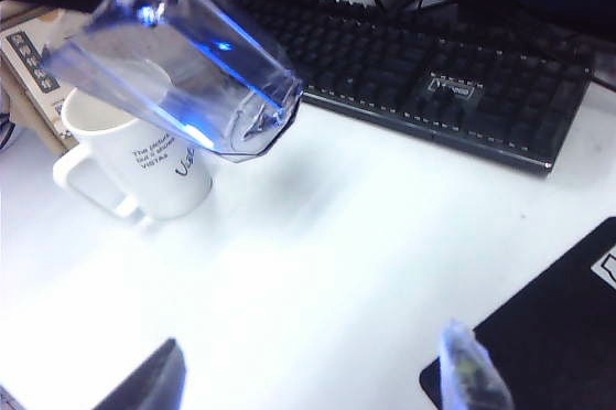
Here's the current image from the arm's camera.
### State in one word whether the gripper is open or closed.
Open

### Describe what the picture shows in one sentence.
A clear, faceted cup is tilted over a white mug with printed text on a white desk, with a black keyboard behind, a black pad at the right and two gripper fingertips at the bottom edge.

### How much must you move, and which ways, to put your fingers on the lifted cup at 188,65? Use a full sentence.
Go 6.4 cm to the left, 0.2 cm up and 13.0 cm forward.

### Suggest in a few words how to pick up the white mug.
Grasp it by its handle.

